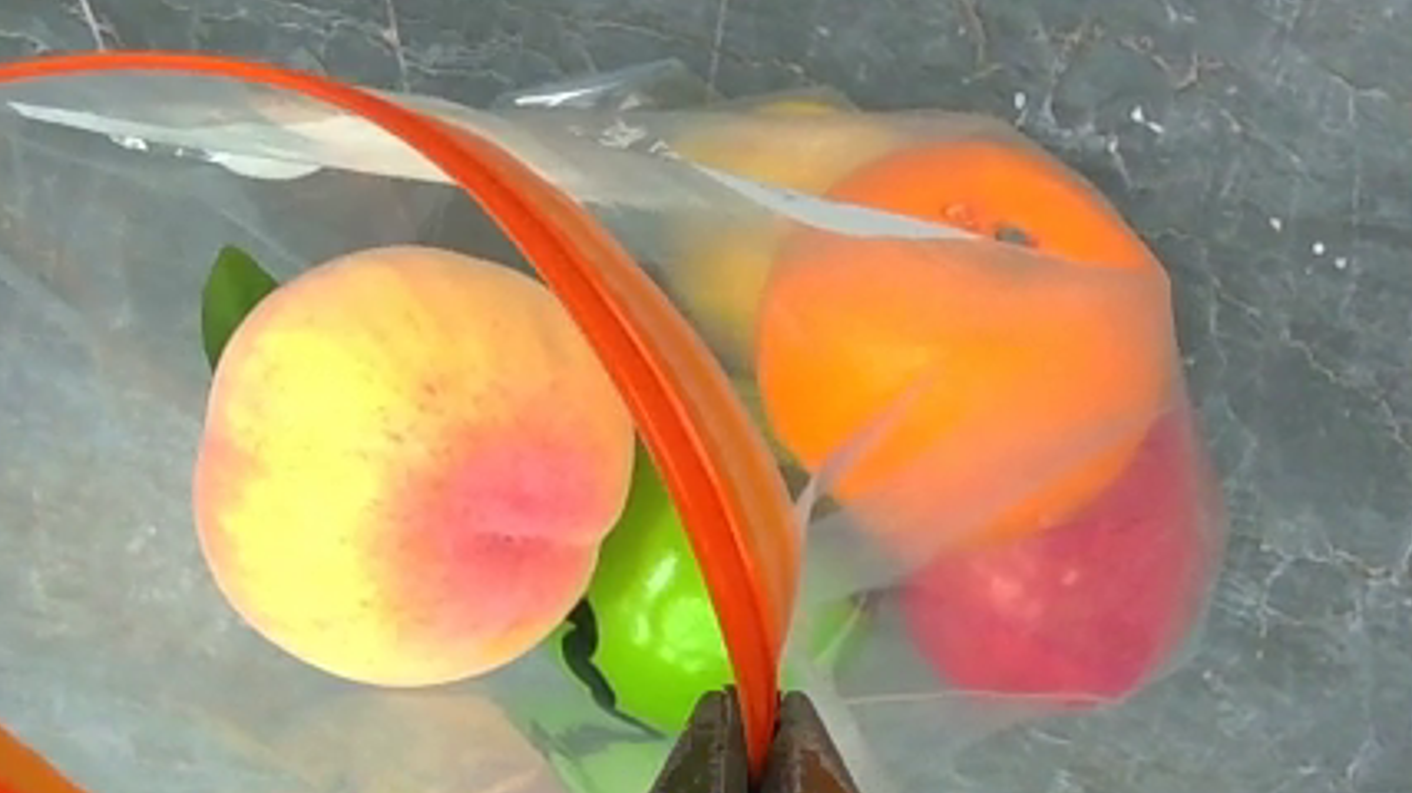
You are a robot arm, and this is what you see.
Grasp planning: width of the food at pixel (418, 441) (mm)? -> 72mm.
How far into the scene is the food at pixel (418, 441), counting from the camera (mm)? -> 220mm.
